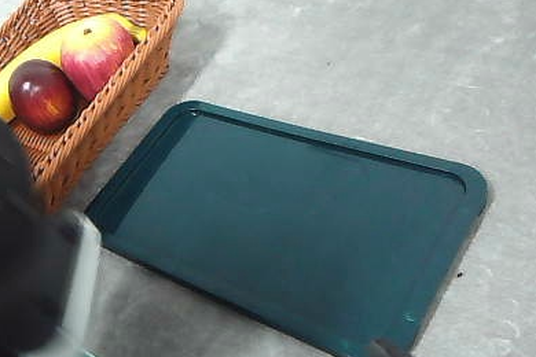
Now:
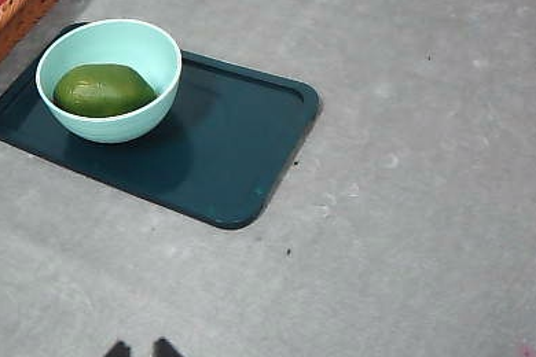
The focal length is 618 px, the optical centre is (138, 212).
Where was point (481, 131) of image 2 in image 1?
out of view
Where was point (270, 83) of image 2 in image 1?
[418, 165]
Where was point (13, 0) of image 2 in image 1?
[109, 89]
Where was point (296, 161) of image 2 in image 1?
[459, 272]
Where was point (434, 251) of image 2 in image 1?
out of view
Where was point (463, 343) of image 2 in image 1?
out of view
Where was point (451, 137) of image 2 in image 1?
out of view
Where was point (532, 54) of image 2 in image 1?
out of view
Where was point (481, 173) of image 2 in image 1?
out of view
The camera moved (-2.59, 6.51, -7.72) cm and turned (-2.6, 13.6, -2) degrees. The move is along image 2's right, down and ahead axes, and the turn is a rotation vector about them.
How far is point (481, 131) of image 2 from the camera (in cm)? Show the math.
Same point in image 1: out of view, so can't triangulate
Depth ≈ 49.5 cm
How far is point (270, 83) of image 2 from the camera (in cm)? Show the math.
Same point in image 1: (418, 165)
Lens distortion: small
Without the rotation = (418, 165) rotated by (2.6, -13.6, 2) degrees = (258, 148)
Shift in y = 148 - 83 = 65 px
Pixels from centre = 148 - 212 = -64 px
Depth = (focal length · move down - pixels from centre · move ahead) / shift = (618 · 6.51 - (-64) · (-7.72)) / 65 = (4023.18 - 494.08) / 65 = 3529.1 / 65 = 54.3 cm
